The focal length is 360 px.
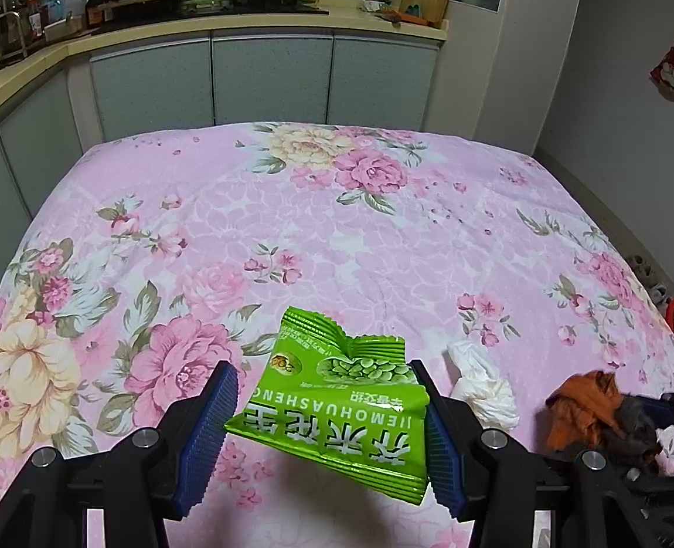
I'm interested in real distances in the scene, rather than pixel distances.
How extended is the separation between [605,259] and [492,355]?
240mm

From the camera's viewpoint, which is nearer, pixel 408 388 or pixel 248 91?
pixel 408 388

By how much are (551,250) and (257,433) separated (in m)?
0.347

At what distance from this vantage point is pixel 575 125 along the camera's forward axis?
186.9 cm

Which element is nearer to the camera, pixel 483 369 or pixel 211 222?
pixel 483 369

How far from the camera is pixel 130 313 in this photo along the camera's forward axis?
217 millimetres

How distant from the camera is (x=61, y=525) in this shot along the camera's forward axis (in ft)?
0.140

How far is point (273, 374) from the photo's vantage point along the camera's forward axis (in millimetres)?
103

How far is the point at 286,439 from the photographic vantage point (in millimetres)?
92

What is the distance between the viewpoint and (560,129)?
2004 millimetres

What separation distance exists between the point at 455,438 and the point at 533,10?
116.2 cm

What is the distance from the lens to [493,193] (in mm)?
377

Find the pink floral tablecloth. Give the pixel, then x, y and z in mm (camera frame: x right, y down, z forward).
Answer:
[317,219], at (-17, -47, 309)

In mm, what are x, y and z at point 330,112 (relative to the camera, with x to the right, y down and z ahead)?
(-17, -534, 1118)

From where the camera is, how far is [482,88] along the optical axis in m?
0.920

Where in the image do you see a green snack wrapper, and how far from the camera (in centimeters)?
(334, 408), 9.4 centimeters

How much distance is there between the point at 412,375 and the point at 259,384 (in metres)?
0.047

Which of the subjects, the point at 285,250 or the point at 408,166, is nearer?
the point at 285,250

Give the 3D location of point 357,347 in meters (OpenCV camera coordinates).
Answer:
(0.007, 0.025, 0.119)
